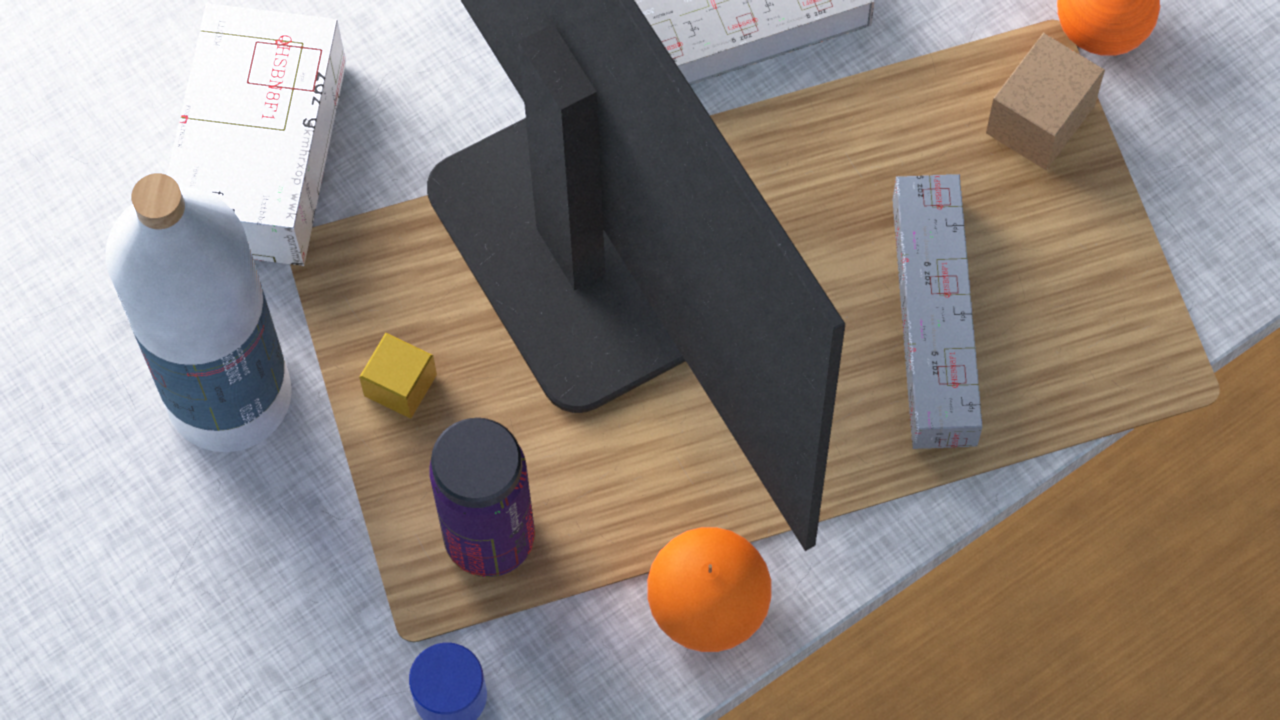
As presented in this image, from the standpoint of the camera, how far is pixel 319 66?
2.069m

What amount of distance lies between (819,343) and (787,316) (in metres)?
0.042

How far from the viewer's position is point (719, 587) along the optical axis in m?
1.906

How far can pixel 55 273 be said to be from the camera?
2081 mm

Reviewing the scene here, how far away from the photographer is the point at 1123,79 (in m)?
2.133

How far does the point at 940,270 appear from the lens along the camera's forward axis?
2030 mm

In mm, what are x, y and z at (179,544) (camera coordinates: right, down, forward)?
(-313, 125, 2001)

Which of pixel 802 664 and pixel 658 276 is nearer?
pixel 658 276

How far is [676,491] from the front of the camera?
200.9cm

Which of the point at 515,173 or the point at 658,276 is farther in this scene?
the point at 515,173

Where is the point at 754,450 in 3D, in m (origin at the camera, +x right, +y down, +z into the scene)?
(0.074, 0.059, 1.903)

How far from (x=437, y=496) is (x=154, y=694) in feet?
0.827

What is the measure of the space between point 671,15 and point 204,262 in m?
0.469

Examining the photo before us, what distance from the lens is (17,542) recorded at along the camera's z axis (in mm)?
2003

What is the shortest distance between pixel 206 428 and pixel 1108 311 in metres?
0.630

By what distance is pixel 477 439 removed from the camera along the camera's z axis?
1.867m

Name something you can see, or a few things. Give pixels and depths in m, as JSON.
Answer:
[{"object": "bottle", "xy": [199, 314], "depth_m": 1.818}, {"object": "cube", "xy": [398, 375], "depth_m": 2.004}]

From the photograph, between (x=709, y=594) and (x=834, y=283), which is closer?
(x=709, y=594)
